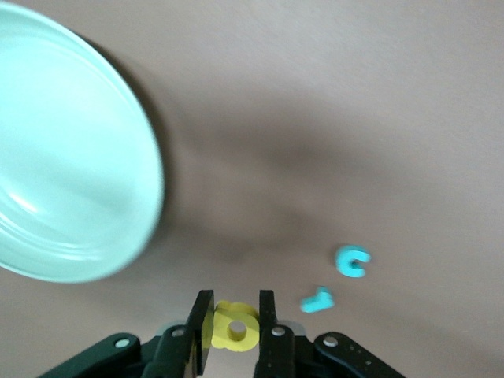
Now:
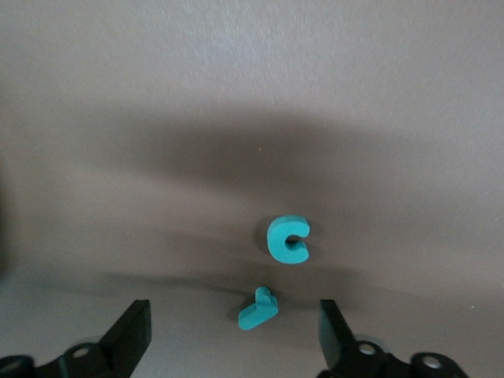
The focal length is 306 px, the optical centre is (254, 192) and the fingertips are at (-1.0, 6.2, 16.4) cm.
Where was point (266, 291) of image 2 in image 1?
[325, 290]
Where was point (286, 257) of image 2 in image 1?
[347, 272]
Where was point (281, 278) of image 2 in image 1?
[340, 284]
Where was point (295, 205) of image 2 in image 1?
[362, 240]
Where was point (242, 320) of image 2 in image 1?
[303, 305]
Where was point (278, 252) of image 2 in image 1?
[344, 268]
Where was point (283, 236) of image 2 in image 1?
[349, 258]
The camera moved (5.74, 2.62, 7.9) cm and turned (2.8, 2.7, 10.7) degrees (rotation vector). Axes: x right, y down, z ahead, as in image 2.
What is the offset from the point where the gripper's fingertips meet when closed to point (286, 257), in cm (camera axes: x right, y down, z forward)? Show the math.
Same point in image 1: (347, 272)
Lens distortion: small
With the camera's turn undone = (347, 272) rotated by (-2.8, -2.7, -10.7) degrees = (347, 269)
Shift in x = 347 - 286 = 61 px
Pixels from centre = 347 - 254 = 93 px
Depth = (focal length * move right - pixels from centre * move ahead) / shift = (306 * 5.74 - 93 * 7.9) / 61 = (1756.44 - 734.7) / 61 = 1021.74 / 61 = 16.7 cm
Right of the camera = (x - centre x) * depth / focal length = (286 - 254) * 16.7 / 306 = 1.7 cm
Down from the camera = (y - centre y) * depth / focal length = (257 - 192) * 16.7 / 306 = 3.5 cm
From the fingertips = (right, down, depth) - fingertips = (1.7, 3.5, 16.7) - (-1.0, 6.2, 16.4) = (2.7, -2.7, 0.3) cm
Between the fingers? no
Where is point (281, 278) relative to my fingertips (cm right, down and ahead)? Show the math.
Same point in image 1: (340, 284)
Lens distortion: small
With the camera's turn undone = (340, 284) rotated by (-2.8, -2.7, -10.7) degrees = (343, 283)
Shift in x = 343 - 281 = 62 px
Pixels from centre = 343 - 254 = 89 px
Depth = (focal length * move right - pixels from centre * move ahead) / shift = (306 * 5.74 - 89 * 7.9) / 62 = (1756.44 - 703.1) / 62 = 1053.34 / 62 = 17.0 cm
Right of the camera = (x - centre x) * depth / focal length = (281 - 254) * 17.0 / 306 = 1.5 cm
Down from the camera = (y - centre y) * depth / focal length = (278 - 192) * 17.0 / 306 = 4.8 cm
From the fingertips = (right, down, depth) - fingertips = (1.5, 4.8, 17.0) - (-1.0, 6.2, 16.4) = (2.5, -1.4, 0.6) cm
Between the fingers? maybe
